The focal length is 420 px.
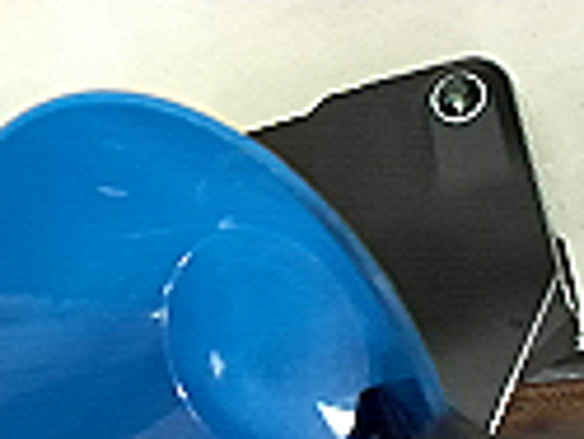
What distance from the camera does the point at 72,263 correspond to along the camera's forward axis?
181mm

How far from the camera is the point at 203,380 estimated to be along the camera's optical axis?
0.602ft

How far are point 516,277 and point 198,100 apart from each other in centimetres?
65.5

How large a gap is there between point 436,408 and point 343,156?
40.3 cm

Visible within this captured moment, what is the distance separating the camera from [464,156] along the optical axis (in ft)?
1.363

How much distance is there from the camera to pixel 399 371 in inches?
4.29

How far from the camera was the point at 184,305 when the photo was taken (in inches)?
7.40

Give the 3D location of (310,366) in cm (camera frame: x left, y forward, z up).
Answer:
(-0.7, 16.0, -5.6)

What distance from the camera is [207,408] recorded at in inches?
7.17

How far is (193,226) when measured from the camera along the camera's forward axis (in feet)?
0.580

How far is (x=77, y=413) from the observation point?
182 mm

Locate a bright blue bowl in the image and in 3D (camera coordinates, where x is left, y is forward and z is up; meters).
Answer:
[175, 291], at (0.051, 0.190, -0.032)

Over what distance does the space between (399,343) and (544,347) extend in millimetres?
329

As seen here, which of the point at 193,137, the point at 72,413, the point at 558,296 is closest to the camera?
the point at 193,137

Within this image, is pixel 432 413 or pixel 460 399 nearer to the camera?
pixel 432 413

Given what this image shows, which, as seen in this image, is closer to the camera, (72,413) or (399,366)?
(399,366)

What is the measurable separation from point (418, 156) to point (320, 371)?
1.079 ft

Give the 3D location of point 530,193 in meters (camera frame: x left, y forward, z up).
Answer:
(-0.227, 0.383, 0.025)
